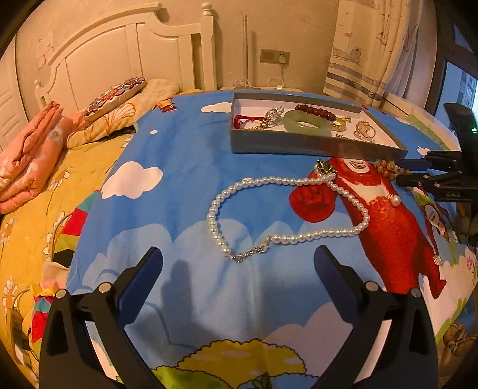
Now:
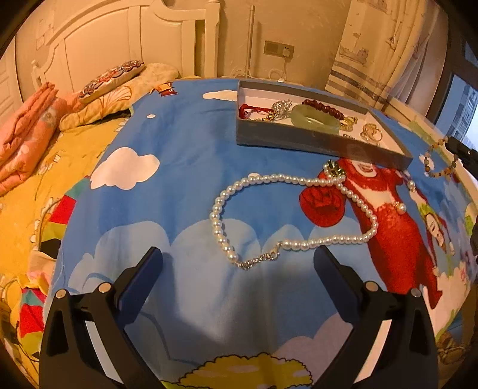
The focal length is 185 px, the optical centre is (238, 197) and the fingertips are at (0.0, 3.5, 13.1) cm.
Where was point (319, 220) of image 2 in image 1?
[308, 216]
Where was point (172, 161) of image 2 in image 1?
[174, 172]
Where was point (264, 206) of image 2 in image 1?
[256, 206]
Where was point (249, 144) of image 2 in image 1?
[244, 152]
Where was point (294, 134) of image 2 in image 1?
[286, 139]
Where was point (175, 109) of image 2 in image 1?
[176, 125]
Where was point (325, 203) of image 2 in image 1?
[315, 200]
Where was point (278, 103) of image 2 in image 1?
[271, 111]
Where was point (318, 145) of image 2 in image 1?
[310, 147]
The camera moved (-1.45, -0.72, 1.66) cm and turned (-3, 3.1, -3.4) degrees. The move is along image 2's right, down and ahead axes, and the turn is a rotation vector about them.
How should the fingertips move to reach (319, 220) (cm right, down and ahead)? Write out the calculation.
In image 1: (308, 216)
Lens distortion: too large to triangulate
Estimated depth: about 14.6 cm
Right of the camera: about 6.9 cm
Down from the camera: about 2.0 cm
From the fingertips = (right, down, depth) - fingertips = (6.9, 2.0, 14.6) - (0.0, 3.5, 13.1) = (6.9, -1.5, 1.5) cm
Would the fingertips close on that exact spot? no
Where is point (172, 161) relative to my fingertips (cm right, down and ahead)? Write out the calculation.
In image 1: (174, 172)
Lens distortion: small
Corrected for the turn = (174, 172) rotated by (3, -3.1, 3.4) degrees = (164, 157)
Disparity in x = 164 - 172 = -8 px, too small to triangulate
Estimated depth: about 17.7 cm
Right of the camera: about -6.7 cm
Down from the camera: about -3.6 cm
From the fingertips = (right, down, depth) - fingertips = (-6.7, -3.6, 17.7) - (0.0, 3.5, 13.1) = (-6.7, -7.1, 4.6) cm
Would the fingertips close on that exact spot? no
